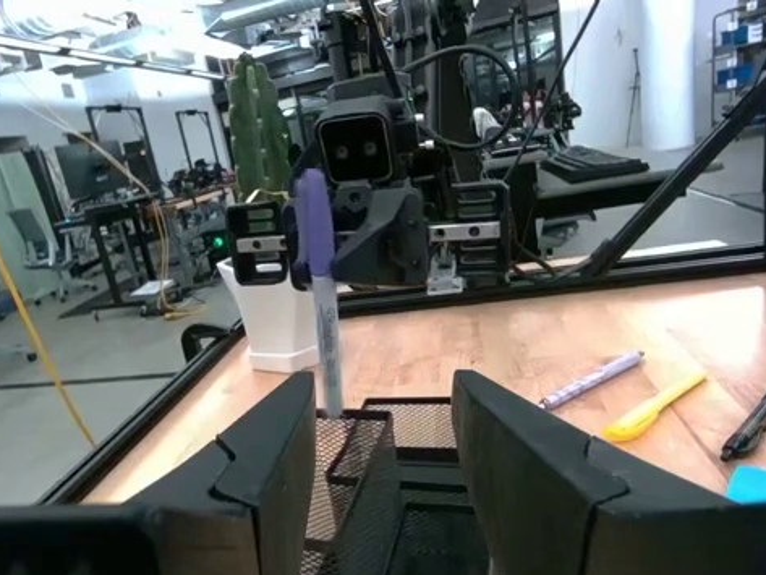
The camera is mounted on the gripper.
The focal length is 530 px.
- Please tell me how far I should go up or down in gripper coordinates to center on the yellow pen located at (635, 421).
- Down: 17.5 cm.
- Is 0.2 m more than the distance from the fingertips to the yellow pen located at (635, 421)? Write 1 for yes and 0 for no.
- 0
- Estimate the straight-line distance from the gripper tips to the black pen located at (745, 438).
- 38.2 cm.
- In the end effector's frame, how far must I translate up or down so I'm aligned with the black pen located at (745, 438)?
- Down: 15.9 cm.
